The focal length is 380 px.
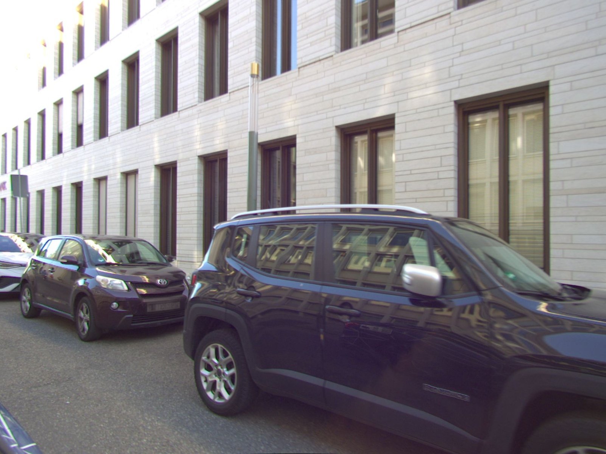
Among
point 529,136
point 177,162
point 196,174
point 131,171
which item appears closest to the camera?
point 529,136

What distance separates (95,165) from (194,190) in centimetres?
701

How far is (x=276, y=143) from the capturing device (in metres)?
9.25

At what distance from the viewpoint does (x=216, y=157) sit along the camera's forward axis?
10698 mm

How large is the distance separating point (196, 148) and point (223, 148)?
1.29m

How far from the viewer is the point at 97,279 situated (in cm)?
520

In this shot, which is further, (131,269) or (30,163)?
(30,163)

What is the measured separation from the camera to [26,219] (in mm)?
21551

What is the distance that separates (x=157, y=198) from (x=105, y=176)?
149 inches

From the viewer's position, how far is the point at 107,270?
5459 mm

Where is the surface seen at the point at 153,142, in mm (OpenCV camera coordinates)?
(-4917, -2707, 12385)

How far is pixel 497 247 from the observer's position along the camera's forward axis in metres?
2.17

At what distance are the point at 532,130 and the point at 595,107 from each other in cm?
90

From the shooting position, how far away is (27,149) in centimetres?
2158

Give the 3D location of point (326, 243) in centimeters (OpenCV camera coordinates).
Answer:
(16, 12, 267)

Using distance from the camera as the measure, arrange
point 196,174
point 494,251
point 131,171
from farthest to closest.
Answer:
point 131,171 → point 196,174 → point 494,251

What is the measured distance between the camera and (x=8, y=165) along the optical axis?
23.3 meters

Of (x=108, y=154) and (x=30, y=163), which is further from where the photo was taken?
(x=30, y=163)

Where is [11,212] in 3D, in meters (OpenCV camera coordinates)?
(-17.93, -0.85, 22.94)

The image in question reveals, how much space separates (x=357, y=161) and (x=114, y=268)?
5059mm

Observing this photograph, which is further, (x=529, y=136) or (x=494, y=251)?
(x=529, y=136)

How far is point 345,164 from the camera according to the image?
7987 mm

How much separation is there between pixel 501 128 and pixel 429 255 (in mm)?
5094
